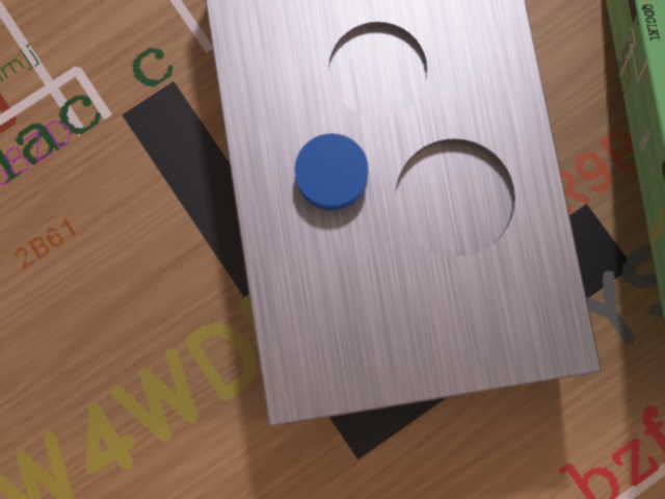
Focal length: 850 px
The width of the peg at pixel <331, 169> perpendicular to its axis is 22 millimetres.
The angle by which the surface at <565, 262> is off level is 0°.
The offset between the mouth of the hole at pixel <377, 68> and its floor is 4 millimetres.
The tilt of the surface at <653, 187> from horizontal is 90°.
